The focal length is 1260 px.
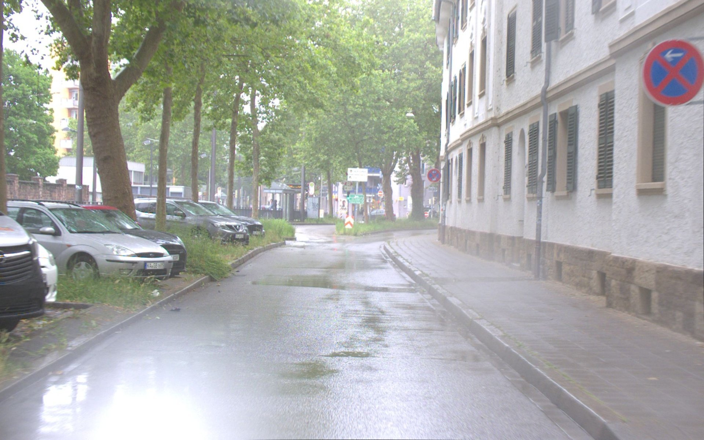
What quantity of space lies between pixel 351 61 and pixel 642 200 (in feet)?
119

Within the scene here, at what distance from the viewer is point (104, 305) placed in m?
15.8

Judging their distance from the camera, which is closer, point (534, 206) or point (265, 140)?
point (534, 206)

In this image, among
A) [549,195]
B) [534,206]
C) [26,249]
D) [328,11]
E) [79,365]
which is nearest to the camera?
[79,365]

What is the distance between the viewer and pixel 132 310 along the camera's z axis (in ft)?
53.2

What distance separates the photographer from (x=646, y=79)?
432 inches

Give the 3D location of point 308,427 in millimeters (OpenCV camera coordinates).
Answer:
(-269, 1375, 8192)

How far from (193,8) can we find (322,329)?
15755 millimetres

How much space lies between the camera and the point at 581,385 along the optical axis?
962 cm

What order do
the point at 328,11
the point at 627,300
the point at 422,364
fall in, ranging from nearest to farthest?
the point at 422,364, the point at 627,300, the point at 328,11

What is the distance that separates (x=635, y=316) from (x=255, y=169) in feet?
161

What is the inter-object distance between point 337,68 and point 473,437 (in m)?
39.8

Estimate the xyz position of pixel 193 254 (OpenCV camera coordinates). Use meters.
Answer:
(-3.01, 0.75, 24.12)

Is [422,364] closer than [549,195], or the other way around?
[422,364]

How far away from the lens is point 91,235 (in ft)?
68.6

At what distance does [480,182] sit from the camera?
39267mm

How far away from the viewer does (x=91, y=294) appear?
17.0 m

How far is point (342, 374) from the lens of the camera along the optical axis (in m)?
11.1

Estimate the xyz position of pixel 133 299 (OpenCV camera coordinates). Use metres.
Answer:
(-2.89, 1.11, 16.83)

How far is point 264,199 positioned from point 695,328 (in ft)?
165

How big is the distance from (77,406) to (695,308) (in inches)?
306

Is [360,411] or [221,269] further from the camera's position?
[221,269]

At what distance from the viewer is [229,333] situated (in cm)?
1410
